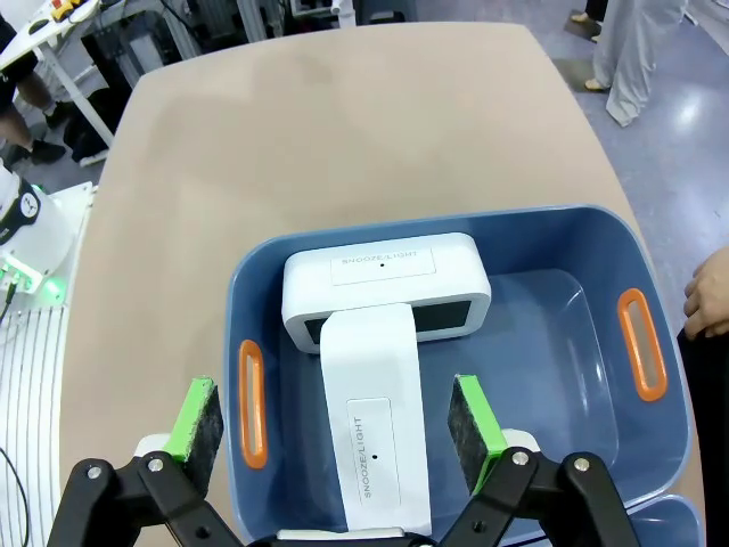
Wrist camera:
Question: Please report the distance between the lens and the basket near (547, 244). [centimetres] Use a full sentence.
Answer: Along the camera's viewing axis, the basket near (547, 244) is 29.4 cm out.

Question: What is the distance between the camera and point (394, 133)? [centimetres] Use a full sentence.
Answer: Point (394, 133) is at a depth of 41.7 cm.

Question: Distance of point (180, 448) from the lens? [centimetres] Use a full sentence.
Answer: The distance between the lens and point (180, 448) is 9.8 cm.

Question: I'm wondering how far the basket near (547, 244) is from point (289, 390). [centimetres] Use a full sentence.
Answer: The basket near (547, 244) lies at a distance from point (289, 390) of about 22.6 cm.

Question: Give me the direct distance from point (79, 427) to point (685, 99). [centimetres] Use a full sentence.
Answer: distance from point (79, 427) to point (685, 99) is roughly 253.0 cm

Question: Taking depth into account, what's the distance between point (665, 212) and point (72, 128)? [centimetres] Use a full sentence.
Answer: A string stretched from point (665, 212) to point (72, 128) would measure 247.9 cm.

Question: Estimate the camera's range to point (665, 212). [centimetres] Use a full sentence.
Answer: The camera depth at point (665, 212) is 127.8 cm.

